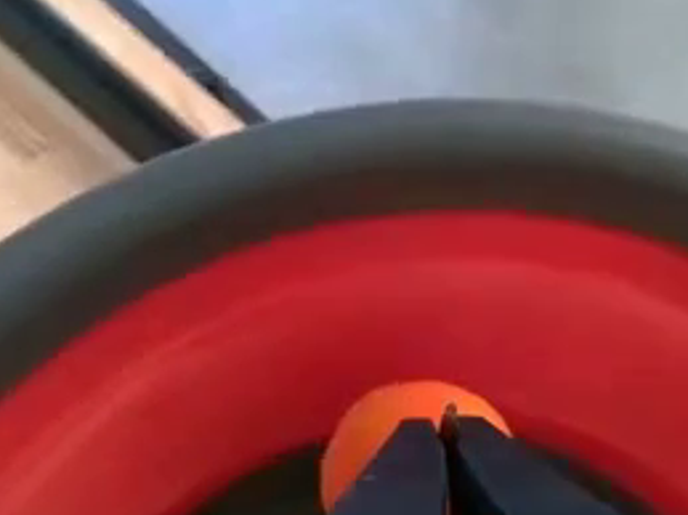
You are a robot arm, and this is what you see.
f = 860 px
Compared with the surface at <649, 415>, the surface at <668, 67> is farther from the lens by one thousand three hundred ninety-four millimetres.
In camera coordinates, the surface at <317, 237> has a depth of one hundred twenty-eight millimetres.
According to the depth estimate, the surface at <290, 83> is one thousand four hundred twenty-five millimetres from the camera.
